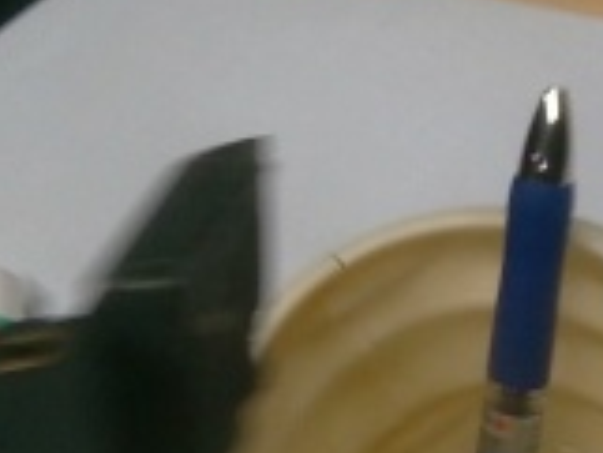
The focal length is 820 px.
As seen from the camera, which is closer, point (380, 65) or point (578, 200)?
point (578, 200)

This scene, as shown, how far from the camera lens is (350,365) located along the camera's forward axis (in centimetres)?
17.7

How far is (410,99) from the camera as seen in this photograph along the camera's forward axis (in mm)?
339

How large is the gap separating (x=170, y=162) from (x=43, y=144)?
0.08 m

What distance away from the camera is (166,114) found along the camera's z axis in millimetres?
383

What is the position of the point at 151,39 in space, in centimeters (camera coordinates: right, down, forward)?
(-7.7, -9.9, 43.1)

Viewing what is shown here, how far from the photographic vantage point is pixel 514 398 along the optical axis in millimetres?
126

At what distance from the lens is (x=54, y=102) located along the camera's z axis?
1.369ft

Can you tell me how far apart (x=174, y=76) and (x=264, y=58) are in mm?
46

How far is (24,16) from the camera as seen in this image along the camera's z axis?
490 millimetres

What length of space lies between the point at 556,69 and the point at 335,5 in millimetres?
128

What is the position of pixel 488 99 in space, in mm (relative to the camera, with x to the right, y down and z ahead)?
(77, -52, 324)

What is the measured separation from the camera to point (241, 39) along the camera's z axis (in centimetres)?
40.7

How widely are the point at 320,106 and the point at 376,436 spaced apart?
19.2cm

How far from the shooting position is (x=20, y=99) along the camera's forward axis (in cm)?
42.8
